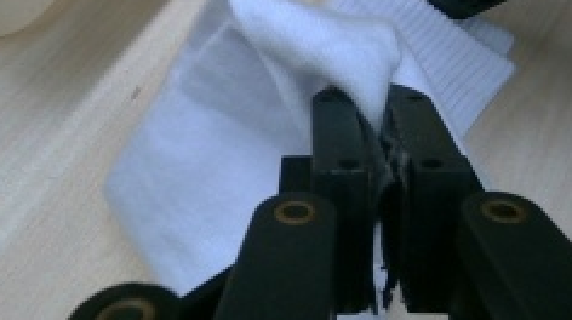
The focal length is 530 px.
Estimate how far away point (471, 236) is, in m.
0.07
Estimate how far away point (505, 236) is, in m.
0.07
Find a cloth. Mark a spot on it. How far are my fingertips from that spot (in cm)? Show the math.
Where the fingertips would meet: at (369, 124), depth: about 11.4 cm
Cloth: at (272, 47), depth: about 12.0 cm
Forward = object depth - fingertip depth = 12.0 - 11.4 = 0.6 cm
Right of the fingertips: about -2.1 cm
Down from the fingertips: about -1.7 cm
Straight-line distance = sqrt(forward^2 + right^2 + down^2) = sqrt(0.6^2 + (-2.1)^2 + (-1.7)^2) = 2.8 cm
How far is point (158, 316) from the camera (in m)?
0.06
